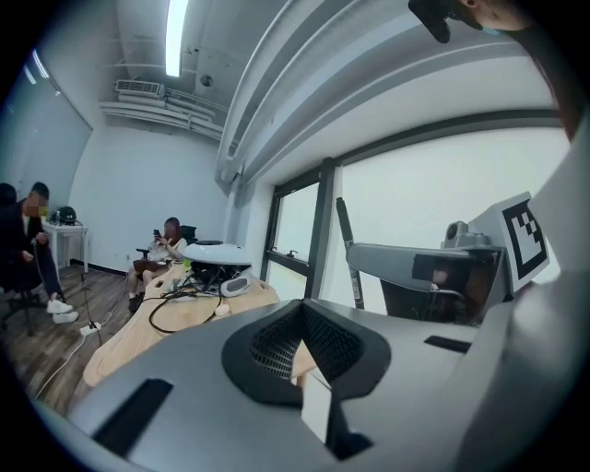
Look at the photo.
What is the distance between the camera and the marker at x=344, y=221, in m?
0.147
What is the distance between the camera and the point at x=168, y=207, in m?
1.803
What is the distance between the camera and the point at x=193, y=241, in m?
1.745
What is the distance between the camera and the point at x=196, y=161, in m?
2.006
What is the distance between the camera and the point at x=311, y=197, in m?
1.274
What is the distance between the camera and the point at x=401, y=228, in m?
0.653
